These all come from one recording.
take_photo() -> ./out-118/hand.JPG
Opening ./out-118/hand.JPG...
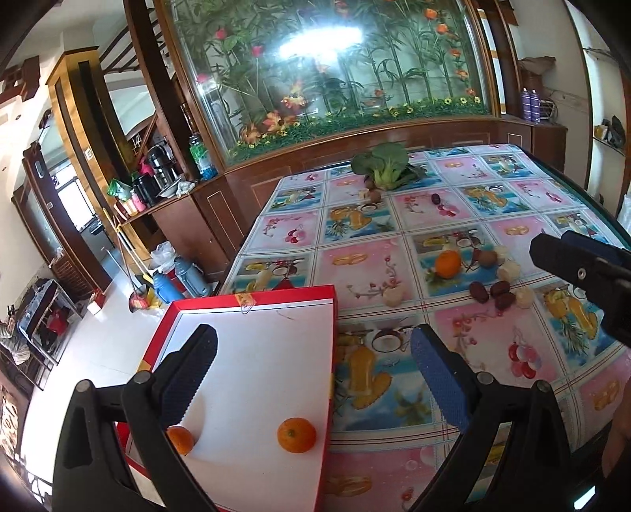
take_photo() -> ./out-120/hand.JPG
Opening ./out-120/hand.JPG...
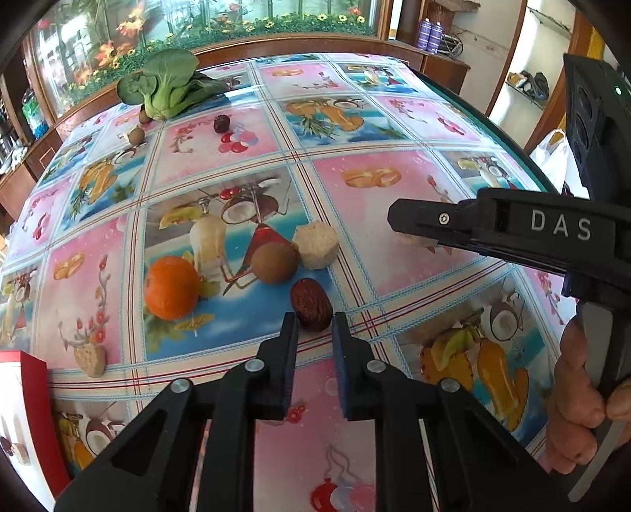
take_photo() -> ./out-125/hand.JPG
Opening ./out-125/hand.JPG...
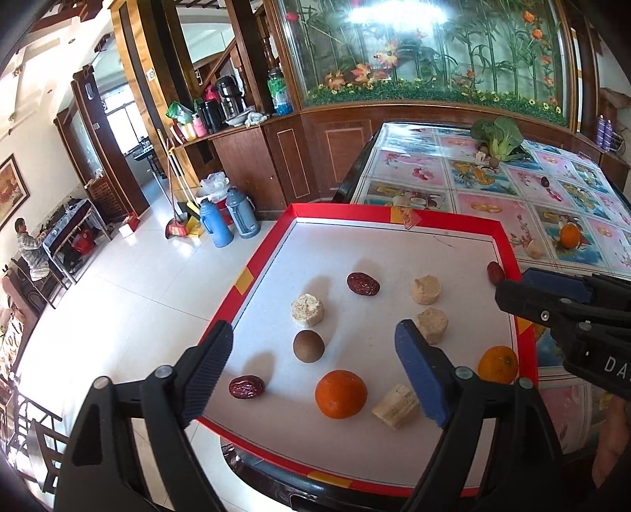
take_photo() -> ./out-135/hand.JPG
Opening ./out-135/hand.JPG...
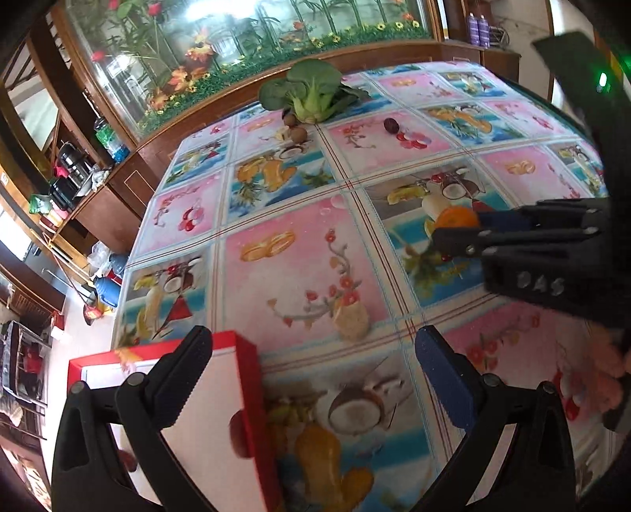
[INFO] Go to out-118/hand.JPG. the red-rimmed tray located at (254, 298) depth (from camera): 29 centimetres
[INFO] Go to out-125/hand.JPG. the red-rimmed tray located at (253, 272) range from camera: 23 centimetres
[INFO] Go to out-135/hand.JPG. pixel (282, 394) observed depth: 13 centimetres
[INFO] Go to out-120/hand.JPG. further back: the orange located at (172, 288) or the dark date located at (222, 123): the dark date
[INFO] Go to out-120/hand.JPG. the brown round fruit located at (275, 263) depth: 12 centimetres
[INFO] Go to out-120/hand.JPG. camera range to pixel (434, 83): 35 centimetres
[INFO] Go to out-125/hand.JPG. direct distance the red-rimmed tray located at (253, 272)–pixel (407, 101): 124 centimetres
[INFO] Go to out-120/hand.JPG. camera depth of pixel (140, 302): 12 centimetres
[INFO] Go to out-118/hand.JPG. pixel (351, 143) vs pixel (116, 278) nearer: pixel (351, 143)
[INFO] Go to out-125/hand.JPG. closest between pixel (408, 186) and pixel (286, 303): pixel (286, 303)
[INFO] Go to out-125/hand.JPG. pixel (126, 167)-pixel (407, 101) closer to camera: pixel (407, 101)
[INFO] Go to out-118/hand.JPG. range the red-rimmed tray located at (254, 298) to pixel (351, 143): 113 centimetres
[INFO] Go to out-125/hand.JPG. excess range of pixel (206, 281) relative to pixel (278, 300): 116 centimetres
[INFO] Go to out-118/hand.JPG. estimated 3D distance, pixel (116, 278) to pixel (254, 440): 355 centimetres
